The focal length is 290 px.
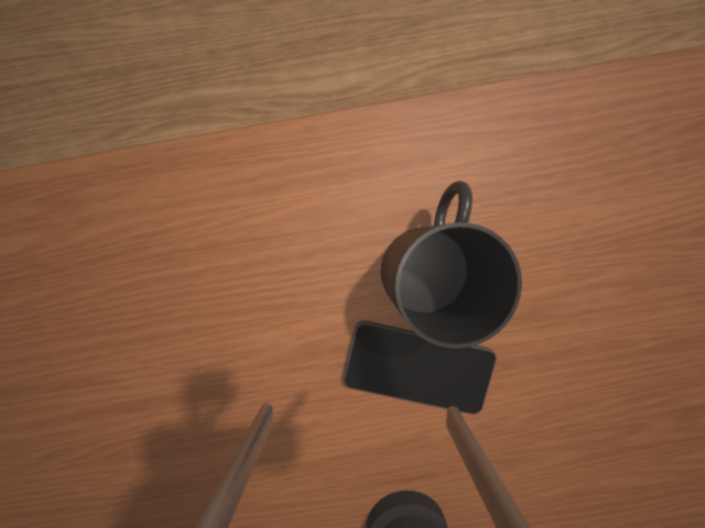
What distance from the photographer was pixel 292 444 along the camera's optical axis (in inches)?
12.39

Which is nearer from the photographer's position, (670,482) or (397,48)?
(670,482)

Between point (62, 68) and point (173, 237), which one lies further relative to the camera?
point (62, 68)

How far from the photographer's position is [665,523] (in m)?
0.331

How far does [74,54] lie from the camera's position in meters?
0.854

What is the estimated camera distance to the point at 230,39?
0.857 m

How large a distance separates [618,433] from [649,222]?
0.762ft

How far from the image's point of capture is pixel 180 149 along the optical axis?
284 millimetres

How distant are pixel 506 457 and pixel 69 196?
53.2cm

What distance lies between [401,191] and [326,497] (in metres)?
0.343

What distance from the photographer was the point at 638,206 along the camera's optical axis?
29.6cm

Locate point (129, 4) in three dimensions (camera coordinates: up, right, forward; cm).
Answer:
(75.7, -65.1, 84.4)

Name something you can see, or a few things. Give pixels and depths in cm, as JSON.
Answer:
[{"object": "mug", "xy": [453, 277], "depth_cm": 29.6}, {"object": "phone", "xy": [418, 369], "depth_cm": 30.0}]

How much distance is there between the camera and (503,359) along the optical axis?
309 millimetres

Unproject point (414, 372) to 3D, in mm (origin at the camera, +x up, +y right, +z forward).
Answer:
(-113, 65, 300)

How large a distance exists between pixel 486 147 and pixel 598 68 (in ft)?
0.432

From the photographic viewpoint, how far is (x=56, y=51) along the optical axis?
852 mm

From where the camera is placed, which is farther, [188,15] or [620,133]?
[188,15]
